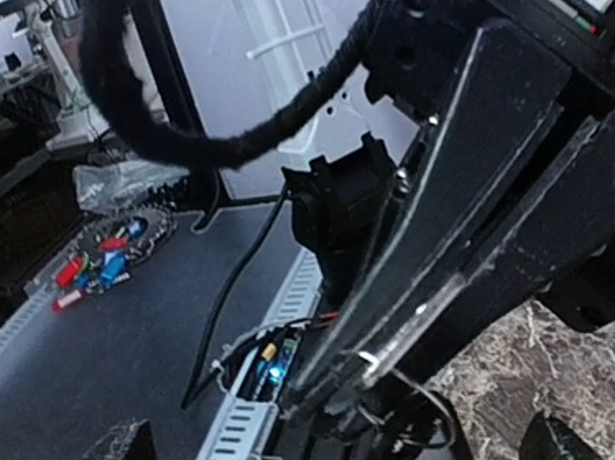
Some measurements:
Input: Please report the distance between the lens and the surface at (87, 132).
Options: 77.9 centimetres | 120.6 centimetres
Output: 120.6 centimetres
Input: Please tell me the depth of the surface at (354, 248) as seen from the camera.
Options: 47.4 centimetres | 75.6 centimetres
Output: 47.4 centimetres
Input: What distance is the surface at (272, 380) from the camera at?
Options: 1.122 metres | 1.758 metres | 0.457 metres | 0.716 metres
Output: 0.457 metres
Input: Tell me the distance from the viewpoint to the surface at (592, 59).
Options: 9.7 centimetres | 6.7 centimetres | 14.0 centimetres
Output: 9.7 centimetres
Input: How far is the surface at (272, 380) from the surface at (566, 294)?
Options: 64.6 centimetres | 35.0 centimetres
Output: 35.0 centimetres
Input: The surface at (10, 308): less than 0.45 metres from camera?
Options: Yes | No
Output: No
